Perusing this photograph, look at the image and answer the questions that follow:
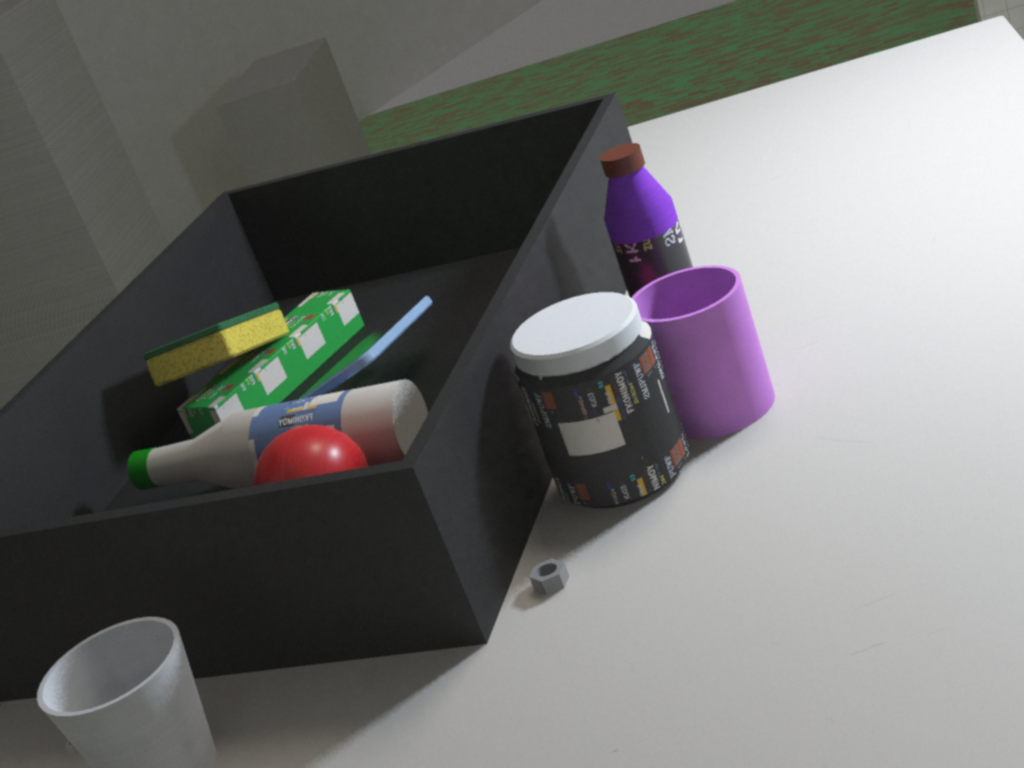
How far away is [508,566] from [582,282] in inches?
11.66

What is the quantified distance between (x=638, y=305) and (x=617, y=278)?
225 millimetres

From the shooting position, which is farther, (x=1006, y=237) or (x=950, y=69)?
(x=950, y=69)

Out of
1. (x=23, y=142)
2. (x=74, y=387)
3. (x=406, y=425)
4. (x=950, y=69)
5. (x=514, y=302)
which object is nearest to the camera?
(x=514, y=302)

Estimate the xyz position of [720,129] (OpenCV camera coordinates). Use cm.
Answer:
(20.8, -25.3, 151.0)

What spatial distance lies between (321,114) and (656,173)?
9.898 ft

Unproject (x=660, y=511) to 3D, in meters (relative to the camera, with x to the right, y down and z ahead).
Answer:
(0.090, 0.077, 0.918)

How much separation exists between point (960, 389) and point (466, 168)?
576 mm

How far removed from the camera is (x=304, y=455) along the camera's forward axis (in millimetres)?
974

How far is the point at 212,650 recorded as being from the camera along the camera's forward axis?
909 millimetres

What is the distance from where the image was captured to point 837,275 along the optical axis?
1126 mm

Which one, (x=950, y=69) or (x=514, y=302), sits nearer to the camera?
(x=514, y=302)

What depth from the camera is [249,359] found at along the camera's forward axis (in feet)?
4.141

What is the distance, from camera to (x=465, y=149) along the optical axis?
1358 mm

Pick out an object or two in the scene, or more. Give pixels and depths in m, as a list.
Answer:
- sponge (215, 344): 1.179 m
- mug (708, 349): 0.947 m

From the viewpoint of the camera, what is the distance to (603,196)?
3.992ft

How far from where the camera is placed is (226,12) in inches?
201.56

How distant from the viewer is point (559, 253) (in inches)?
42.93
